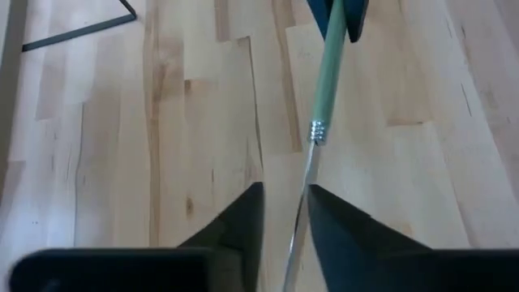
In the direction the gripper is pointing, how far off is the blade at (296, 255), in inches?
4.0in.
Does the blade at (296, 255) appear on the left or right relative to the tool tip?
Right.
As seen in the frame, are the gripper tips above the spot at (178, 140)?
No.
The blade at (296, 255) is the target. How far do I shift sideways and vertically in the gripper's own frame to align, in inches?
Right: 0.9in, down: 4.9in.
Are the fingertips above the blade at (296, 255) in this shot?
Yes.
